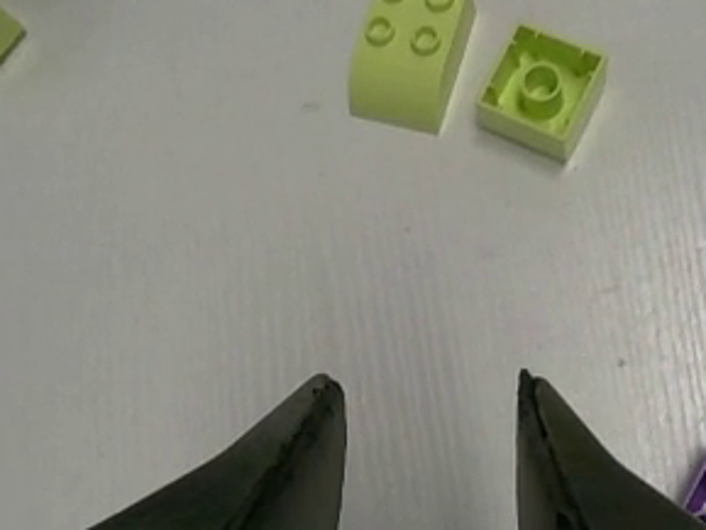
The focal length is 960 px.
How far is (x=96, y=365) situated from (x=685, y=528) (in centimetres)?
27.8

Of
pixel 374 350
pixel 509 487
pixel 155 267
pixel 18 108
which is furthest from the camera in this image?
pixel 18 108

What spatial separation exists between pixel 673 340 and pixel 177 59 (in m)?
0.202

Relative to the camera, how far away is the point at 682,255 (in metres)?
0.297

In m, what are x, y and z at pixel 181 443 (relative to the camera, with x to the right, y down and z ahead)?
(-0.056, 0.059, 0.323)

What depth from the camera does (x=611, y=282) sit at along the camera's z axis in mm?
300

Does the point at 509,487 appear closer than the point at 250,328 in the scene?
Yes

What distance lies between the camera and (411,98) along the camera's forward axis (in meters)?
0.318

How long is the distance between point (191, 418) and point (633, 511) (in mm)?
249

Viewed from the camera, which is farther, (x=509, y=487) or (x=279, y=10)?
(x=279, y=10)

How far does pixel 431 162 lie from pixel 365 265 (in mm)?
41

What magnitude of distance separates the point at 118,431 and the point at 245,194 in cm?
9.0

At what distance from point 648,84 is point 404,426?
13.9 cm

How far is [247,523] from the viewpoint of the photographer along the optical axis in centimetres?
9.0

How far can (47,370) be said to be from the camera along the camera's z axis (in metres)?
0.341

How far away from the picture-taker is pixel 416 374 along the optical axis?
12.15 inches

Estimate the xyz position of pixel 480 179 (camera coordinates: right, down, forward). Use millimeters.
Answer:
(43, -29, 319)

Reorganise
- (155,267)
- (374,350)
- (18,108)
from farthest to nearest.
1. (18,108)
2. (155,267)
3. (374,350)

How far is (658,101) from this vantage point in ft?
1.020

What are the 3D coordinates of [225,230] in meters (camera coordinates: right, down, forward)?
(-0.043, -0.012, 0.338)

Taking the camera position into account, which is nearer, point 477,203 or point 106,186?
point 477,203

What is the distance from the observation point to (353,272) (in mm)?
323

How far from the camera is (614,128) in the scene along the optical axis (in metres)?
0.312
